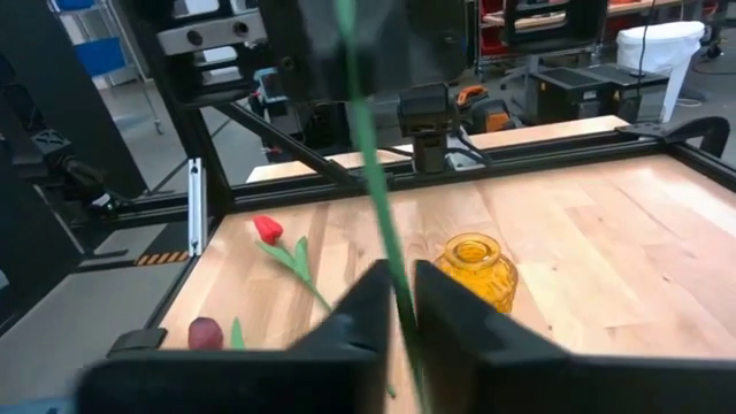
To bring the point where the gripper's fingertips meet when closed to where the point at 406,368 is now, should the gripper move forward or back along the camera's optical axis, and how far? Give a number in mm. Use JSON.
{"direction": "forward", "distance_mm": 225}

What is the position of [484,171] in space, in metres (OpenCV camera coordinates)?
(0.185, -0.059, 0.598)

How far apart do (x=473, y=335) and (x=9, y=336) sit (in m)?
2.434

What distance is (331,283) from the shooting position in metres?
0.446

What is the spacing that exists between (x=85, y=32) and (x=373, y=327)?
448.8 centimetres

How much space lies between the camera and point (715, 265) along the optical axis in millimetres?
377

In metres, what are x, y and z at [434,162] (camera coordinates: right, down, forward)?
(0.103, -0.074, 0.597)

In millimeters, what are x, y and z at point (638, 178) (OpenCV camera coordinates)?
(387, -43, 530)

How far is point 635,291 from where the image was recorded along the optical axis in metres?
0.364

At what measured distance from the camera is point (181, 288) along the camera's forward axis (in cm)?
48.4

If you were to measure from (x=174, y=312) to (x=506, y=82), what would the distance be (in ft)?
11.872

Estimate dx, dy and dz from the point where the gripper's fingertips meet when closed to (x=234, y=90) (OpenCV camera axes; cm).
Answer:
(-7.6, -7.5, 6.8)

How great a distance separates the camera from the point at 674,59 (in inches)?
90.44

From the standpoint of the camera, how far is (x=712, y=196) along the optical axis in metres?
0.471

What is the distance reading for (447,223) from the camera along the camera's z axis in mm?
513

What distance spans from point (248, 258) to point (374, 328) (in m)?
0.486

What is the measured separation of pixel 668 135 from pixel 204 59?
0.671m

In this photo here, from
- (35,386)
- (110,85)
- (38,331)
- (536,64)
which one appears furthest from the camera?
(110,85)

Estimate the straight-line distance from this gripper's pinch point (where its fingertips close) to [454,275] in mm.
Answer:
207

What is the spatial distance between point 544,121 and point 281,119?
70.70 inches

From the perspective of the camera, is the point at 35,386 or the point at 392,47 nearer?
the point at 392,47

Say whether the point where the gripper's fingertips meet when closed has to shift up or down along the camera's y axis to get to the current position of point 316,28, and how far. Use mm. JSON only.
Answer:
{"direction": "up", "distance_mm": 62}

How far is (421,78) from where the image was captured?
4.97 inches

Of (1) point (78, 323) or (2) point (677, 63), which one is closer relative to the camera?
(1) point (78, 323)

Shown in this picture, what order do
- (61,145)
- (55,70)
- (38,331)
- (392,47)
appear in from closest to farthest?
(392,47) → (61,145) → (38,331) → (55,70)

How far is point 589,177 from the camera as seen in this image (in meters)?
0.554

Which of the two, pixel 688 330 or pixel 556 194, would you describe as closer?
pixel 688 330
